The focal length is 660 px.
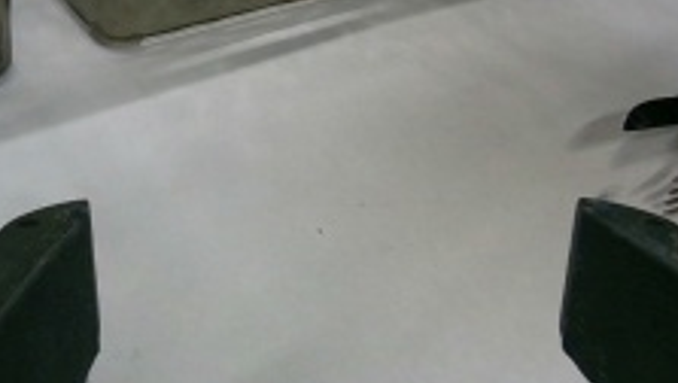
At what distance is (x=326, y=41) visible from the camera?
270 millimetres

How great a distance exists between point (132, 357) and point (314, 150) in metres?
0.097

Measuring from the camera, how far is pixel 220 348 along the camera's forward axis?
0.526 feet

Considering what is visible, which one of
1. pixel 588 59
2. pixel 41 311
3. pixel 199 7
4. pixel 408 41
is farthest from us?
pixel 588 59

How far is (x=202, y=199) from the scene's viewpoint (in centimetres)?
19.1

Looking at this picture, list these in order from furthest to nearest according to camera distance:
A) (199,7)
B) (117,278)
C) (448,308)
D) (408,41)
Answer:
1. (408,41)
2. (199,7)
3. (448,308)
4. (117,278)

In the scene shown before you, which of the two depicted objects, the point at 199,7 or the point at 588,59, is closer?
the point at 199,7

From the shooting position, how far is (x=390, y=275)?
0.641 ft

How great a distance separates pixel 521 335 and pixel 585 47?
198 millimetres

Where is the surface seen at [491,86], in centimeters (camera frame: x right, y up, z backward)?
(6.4, 4.4, -28.6)

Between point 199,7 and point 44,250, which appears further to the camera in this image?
point 199,7

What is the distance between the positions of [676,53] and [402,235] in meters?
0.245

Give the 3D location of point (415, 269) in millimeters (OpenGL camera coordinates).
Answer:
(22, -23, -200)

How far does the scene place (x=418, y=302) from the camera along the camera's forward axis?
0.192 metres

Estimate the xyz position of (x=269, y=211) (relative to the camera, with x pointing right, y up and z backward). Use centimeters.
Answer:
(-2.1, -0.6, -19.7)

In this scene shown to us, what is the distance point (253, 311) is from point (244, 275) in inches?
0.46

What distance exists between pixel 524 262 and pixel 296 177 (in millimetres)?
78

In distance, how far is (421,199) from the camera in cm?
22.3

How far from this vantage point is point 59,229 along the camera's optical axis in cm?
8.1

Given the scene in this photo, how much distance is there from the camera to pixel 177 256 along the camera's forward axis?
17.5cm

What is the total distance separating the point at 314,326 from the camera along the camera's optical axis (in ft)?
0.571

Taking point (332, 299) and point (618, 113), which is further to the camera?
point (618, 113)

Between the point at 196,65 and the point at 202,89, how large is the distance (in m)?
0.013
